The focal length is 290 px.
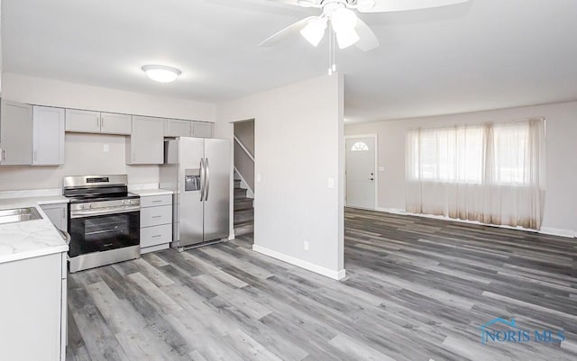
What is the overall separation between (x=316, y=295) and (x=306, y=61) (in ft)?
8.10

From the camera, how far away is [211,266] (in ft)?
12.8

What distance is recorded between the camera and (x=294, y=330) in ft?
8.06

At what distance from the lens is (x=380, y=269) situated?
3814 mm

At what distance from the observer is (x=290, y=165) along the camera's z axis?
4.07 metres

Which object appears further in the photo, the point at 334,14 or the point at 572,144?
the point at 572,144

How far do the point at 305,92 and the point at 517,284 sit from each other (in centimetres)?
339

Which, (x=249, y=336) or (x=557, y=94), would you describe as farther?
(x=557, y=94)

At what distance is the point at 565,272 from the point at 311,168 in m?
3.46

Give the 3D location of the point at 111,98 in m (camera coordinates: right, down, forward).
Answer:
(-2.60, -1.20, 4.32)

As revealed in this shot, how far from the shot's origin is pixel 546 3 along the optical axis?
1940 millimetres

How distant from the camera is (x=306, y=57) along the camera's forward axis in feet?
9.77

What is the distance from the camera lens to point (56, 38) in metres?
2.54

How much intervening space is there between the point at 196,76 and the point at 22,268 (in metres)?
2.76

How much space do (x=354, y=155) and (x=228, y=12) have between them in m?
6.87

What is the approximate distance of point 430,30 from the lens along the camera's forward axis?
236 centimetres

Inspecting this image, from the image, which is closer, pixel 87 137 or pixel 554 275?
pixel 554 275

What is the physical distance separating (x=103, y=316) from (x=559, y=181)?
732cm

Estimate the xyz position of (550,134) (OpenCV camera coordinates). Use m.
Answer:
(4.87, -0.86, 5.48)

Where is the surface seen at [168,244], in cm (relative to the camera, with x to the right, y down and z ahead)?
(-192, 102, 471)

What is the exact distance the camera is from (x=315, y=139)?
3723 millimetres

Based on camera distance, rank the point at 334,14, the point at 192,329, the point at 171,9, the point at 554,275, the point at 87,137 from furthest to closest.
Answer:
the point at 87,137, the point at 554,275, the point at 192,329, the point at 171,9, the point at 334,14

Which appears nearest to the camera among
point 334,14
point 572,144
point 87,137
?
point 334,14
